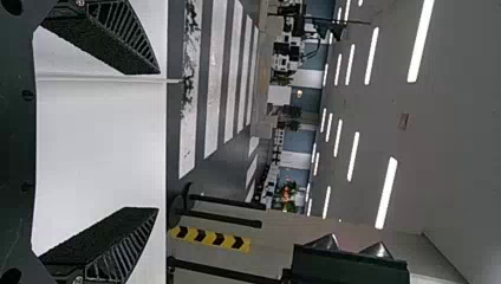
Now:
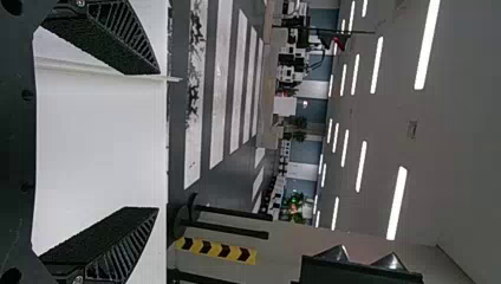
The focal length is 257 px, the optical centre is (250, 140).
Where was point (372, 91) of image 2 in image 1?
[366, 82]
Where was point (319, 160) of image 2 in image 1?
[312, 149]
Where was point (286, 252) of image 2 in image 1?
[278, 240]
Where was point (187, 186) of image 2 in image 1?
[182, 175]
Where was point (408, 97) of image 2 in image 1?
[401, 90]
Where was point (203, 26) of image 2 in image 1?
[198, 15]
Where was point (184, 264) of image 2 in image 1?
[180, 252]
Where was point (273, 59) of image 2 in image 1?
[268, 48]
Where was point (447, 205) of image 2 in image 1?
[433, 196]
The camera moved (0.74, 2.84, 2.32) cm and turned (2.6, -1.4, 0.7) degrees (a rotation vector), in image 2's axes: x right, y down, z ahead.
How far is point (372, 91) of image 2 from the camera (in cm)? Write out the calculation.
Same point in image 1: (366, 82)
Lens distortion: small
With the camera's turn undone = (366, 82) rotated by (-2.6, 1.4, -0.7) degrees = (372, 92)
Shift in y = 92 - 91 = 1 px, too small to triangulate
Depth by eye: about 594.5 cm
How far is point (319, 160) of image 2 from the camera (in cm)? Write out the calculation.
Same point in image 1: (312, 149)
Lens distortion: small
With the camera's turn undone = (312, 149) rotated by (-2.6, 1.4, -0.7) degrees = (319, 160)
Shift in x = 319 - 319 = 0 px, too small to triangulate
Depth by eye: about 1360.9 cm
